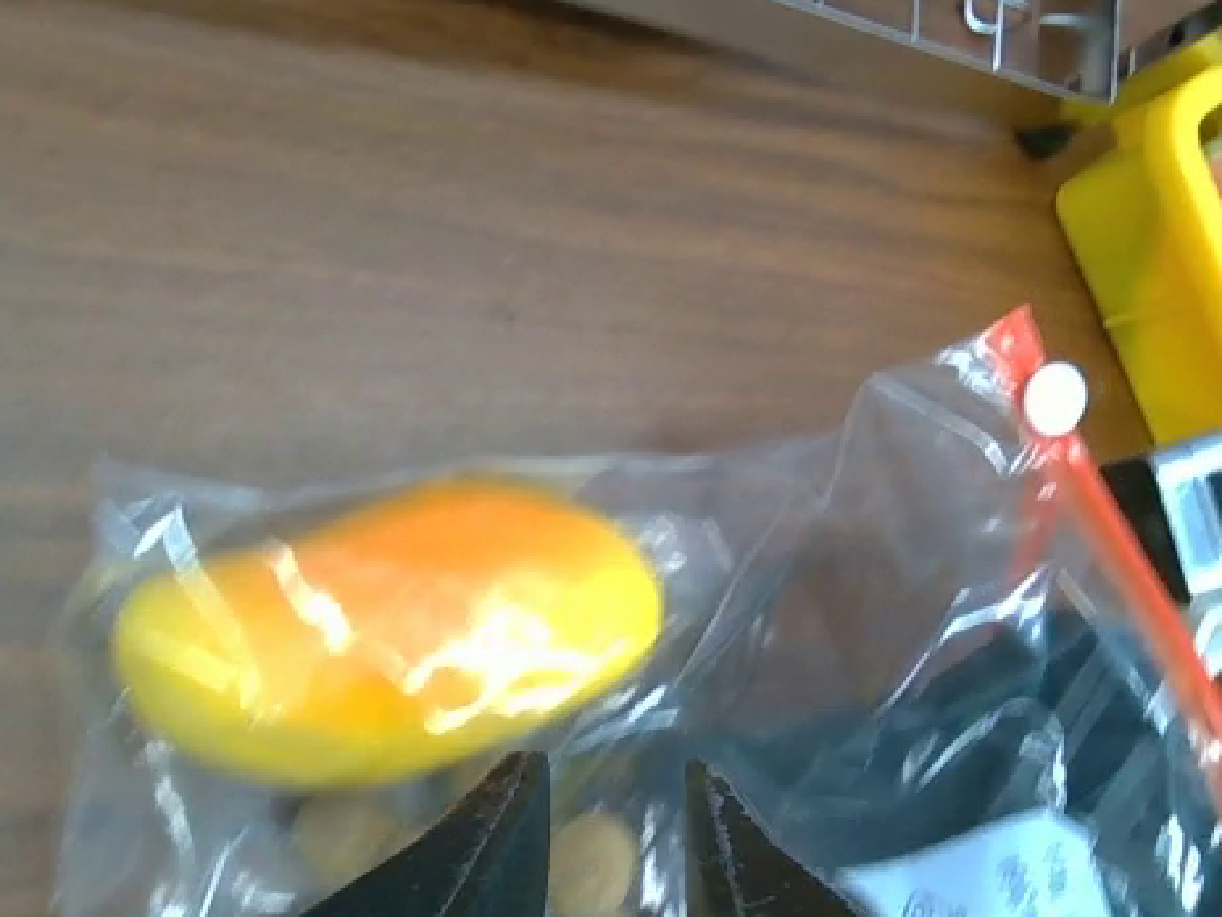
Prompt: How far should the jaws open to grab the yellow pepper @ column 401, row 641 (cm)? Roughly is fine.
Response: about 5 cm

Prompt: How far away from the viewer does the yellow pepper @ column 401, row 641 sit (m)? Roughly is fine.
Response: about 0.20 m

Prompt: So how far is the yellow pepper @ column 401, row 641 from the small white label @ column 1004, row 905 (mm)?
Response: about 146 mm

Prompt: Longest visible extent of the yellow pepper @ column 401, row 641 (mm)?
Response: about 105 mm

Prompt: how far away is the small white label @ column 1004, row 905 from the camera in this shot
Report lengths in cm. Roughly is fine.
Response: about 23 cm

